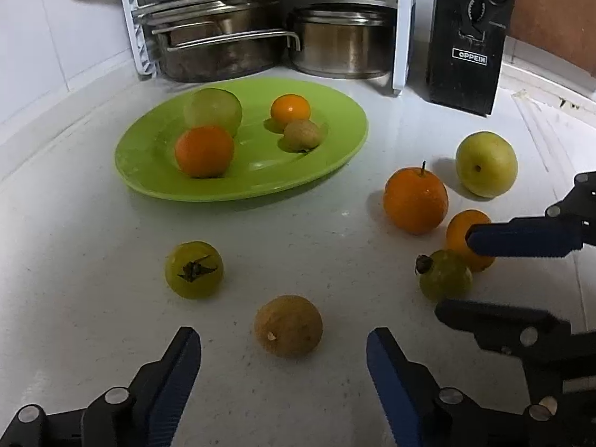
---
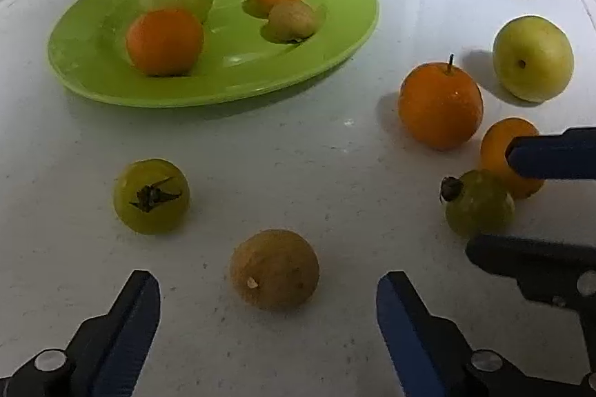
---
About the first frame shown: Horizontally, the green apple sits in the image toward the right.
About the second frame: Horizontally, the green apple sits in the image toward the right.
